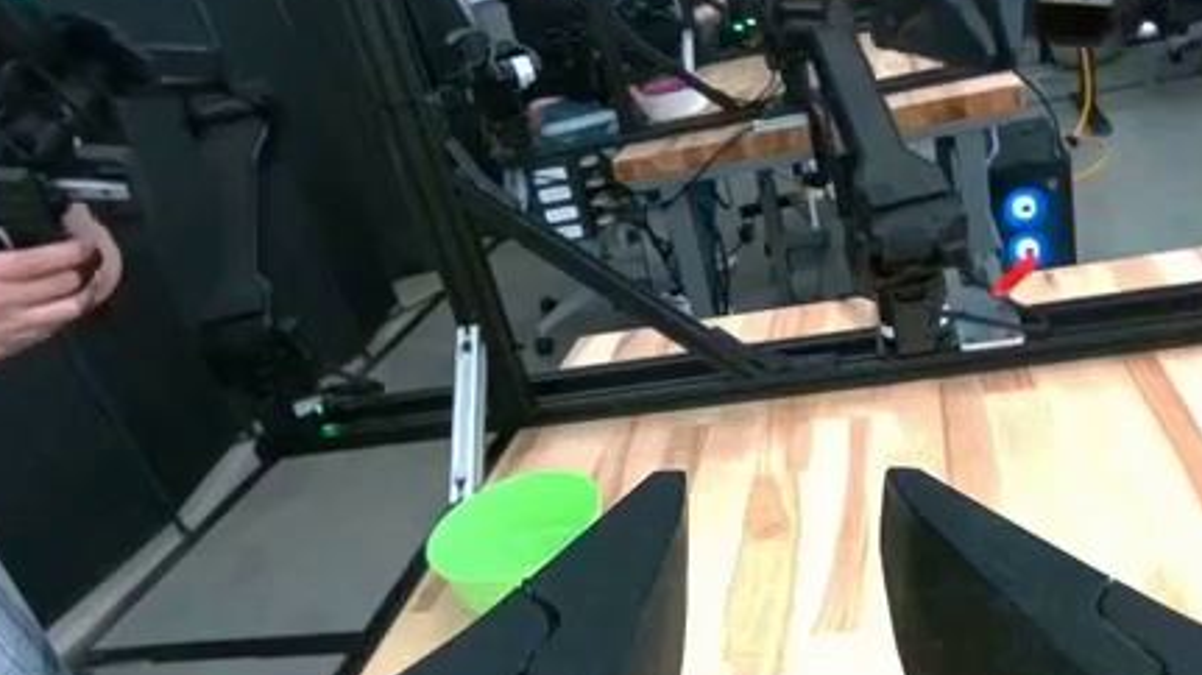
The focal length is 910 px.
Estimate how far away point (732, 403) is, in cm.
79.4
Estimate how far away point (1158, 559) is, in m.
0.51
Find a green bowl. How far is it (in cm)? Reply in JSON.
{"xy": [500, 536], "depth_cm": 63.0}
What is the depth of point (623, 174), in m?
1.92
